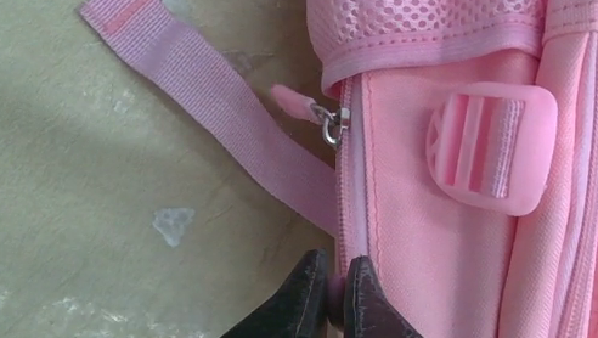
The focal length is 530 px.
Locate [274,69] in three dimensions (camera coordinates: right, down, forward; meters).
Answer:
(-0.010, -0.043, 0.233)

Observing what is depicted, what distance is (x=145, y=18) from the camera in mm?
204

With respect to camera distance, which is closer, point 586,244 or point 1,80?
point 586,244

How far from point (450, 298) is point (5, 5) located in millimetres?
170

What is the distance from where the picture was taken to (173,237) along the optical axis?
22.6 centimetres

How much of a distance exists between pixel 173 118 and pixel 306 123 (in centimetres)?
6.1

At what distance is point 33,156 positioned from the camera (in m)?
0.196

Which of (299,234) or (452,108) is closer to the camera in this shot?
(452,108)

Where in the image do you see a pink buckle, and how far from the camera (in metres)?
[488, 148], 0.138 metres

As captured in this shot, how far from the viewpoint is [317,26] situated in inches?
6.44

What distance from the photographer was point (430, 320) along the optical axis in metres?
0.153

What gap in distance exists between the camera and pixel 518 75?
0.143m

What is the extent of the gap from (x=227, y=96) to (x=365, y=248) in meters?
0.100

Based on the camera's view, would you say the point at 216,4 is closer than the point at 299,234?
Yes

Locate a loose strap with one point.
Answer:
(208, 90)

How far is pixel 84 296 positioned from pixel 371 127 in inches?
5.27

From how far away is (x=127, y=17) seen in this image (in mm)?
201

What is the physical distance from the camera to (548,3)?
137 mm

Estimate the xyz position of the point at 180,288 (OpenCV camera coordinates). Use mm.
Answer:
(-50, 52, 233)
